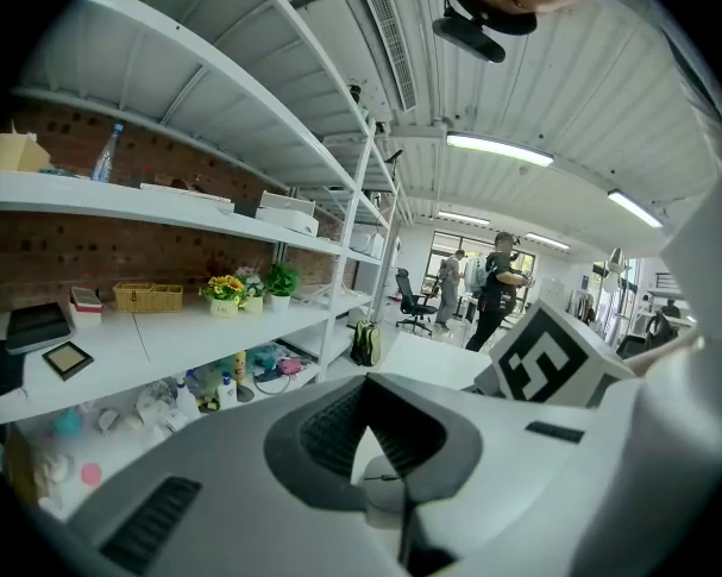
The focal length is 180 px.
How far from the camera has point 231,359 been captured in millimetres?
863

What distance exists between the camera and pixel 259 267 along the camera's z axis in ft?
4.25

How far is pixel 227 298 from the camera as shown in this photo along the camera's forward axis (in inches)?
26.53

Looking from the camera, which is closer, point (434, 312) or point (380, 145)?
point (380, 145)

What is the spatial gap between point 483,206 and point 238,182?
4.61 m

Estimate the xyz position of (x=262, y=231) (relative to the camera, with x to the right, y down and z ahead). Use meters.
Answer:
(-0.339, -0.195, 0.556)

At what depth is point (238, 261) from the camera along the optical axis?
110.7 centimetres

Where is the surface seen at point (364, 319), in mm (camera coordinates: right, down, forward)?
(44, 391, 2229)

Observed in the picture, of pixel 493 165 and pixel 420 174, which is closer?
pixel 493 165

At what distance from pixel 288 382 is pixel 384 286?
2293 millimetres

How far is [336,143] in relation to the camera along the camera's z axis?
3.898 ft

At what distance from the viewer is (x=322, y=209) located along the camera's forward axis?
1787 mm

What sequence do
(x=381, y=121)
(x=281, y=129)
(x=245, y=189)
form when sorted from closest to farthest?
(x=281, y=129) → (x=245, y=189) → (x=381, y=121)

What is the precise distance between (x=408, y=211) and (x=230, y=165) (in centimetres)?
437.1

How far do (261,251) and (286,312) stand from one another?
619 millimetres

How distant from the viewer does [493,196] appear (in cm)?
309.7

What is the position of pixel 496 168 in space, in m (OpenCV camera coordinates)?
(2.237, -2.000, 2.174)

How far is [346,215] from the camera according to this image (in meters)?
1.11

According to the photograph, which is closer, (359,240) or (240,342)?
(240,342)

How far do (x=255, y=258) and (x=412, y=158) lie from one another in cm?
308.2

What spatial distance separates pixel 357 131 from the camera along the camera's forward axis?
3.275 ft

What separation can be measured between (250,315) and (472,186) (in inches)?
166.25

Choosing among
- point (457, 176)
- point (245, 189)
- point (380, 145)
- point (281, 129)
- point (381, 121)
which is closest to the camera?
point (281, 129)
